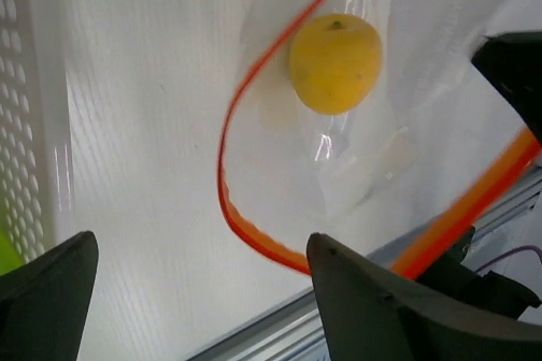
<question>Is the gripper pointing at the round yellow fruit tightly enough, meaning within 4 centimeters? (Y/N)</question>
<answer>N.</answer>
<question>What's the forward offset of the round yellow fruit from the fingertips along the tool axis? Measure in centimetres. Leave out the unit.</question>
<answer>16.3</answer>
